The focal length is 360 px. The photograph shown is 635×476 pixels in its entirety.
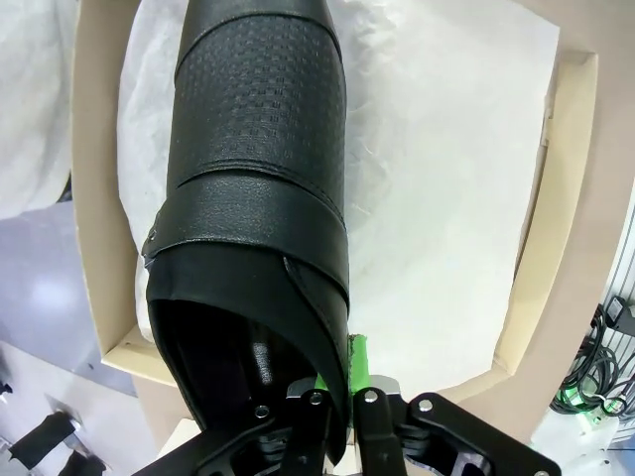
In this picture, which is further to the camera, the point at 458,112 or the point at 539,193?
the point at 539,193

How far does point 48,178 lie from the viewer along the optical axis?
412 millimetres

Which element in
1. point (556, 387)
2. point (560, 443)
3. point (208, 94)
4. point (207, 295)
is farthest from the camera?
point (560, 443)

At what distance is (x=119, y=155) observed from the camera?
0.25 m

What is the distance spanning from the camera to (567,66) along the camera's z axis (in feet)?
0.80

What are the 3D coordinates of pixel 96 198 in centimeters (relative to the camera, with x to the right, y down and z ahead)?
(-18.3, -4.0, 26.0)

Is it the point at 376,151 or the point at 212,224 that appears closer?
the point at 212,224

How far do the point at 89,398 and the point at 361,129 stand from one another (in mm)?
2696

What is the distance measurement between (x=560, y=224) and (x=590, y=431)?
0.47 metres

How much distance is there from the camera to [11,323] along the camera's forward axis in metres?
1.91

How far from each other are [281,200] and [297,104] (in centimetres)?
3.4

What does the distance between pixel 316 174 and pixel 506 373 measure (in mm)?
343

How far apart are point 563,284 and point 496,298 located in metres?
0.10

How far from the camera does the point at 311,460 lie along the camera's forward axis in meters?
0.08

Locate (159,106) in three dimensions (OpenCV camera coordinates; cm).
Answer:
(-11.3, -10.1, 22.8)

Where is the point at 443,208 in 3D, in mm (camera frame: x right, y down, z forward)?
(88, -27, 238)

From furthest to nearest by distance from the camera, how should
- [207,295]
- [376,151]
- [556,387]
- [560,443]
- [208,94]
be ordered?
1. [560,443]
2. [556,387]
3. [376,151]
4. [208,94]
5. [207,295]

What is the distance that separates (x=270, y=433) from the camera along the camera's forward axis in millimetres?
92

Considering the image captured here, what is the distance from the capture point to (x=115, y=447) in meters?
2.23

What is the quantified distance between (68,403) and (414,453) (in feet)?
9.80

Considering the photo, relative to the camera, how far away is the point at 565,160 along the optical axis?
0.27 metres

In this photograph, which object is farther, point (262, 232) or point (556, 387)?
point (556, 387)

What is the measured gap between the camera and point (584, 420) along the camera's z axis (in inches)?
18.10
